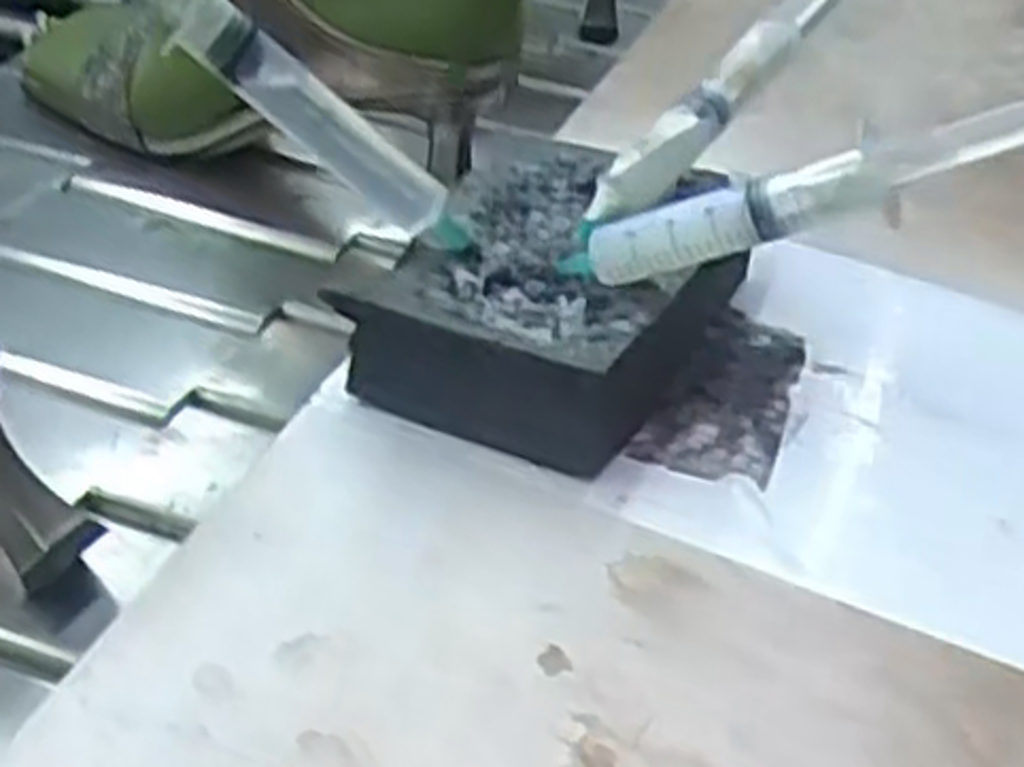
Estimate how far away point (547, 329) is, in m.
0.402
